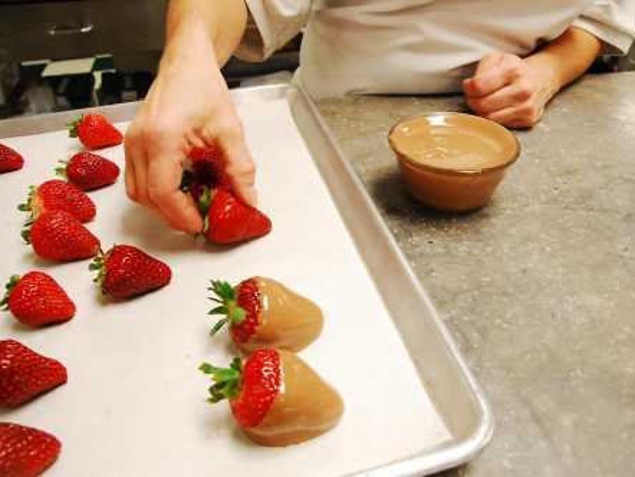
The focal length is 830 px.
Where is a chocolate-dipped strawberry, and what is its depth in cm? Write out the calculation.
Location: (276, 397)
Opposite edges: (200, 368), (339, 420)
Apparent span = sqrt((339 - 200)^2 + (420 - 368)^2) = 148 px
Physical span ≈ 7.4 cm
Distance from the camera = focal length * physical span / apparent span = 830 * 7.4 / 148 = 41.5 cm
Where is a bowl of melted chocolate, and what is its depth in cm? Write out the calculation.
Location: (453, 158)
Opposite edges: (392, 150), (516, 160)
Apparent span = sqrt((516 - 392)^2 + (160 - 150)^2) = 124 px
Physical span ≈ 8.4 cm
Distance from the camera = focal length * physical span / apparent span = 830 * 8.4 / 124 = 56.2 cm
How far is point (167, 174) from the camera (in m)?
0.510
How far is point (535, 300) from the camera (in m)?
0.502
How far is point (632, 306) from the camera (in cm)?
50.1
